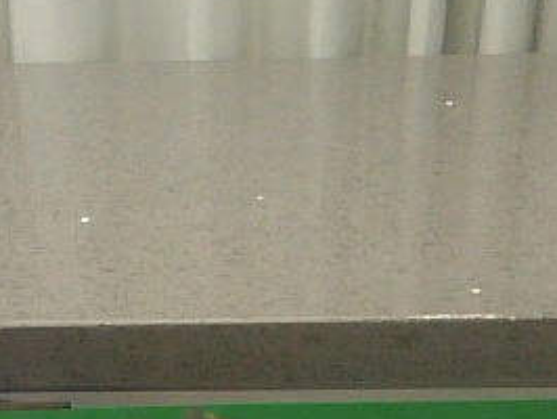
I'd like to know which is nearer the camera: the spot at (x=183, y=208) or the spot at (x=239, y=365). -> spot at (x=239, y=365)
How far away does the spot at (x=1, y=181) sit from the point where this was shot? Use cm. Round it. Leave out the unit. -> 76
What distance is the spot at (x=78, y=288) from the camera at? Use cm. Round it. Leave out the unit. -> 58
Of the spot at (x=491, y=179) and the spot at (x=315, y=306), which is a longer way from the camera? -> spot at (x=491, y=179)
